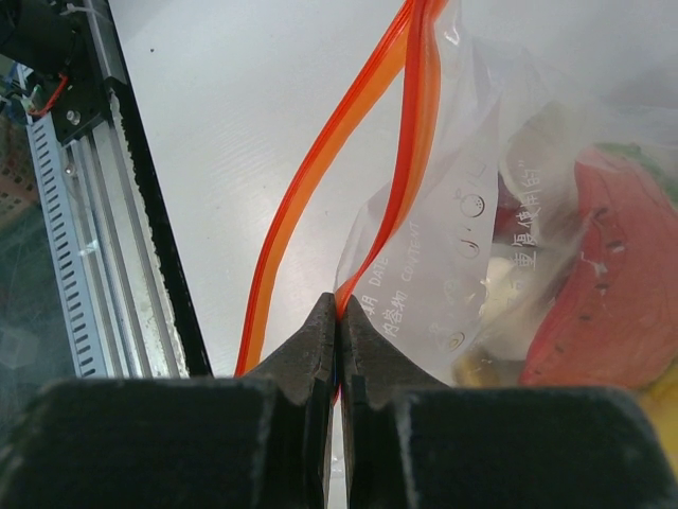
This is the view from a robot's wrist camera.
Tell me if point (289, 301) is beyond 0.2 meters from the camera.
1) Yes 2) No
1) Yes
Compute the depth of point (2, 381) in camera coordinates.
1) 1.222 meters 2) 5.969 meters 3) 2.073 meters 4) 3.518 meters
1) 1.222 meters
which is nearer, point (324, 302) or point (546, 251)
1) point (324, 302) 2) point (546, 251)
1) point (324, 302)
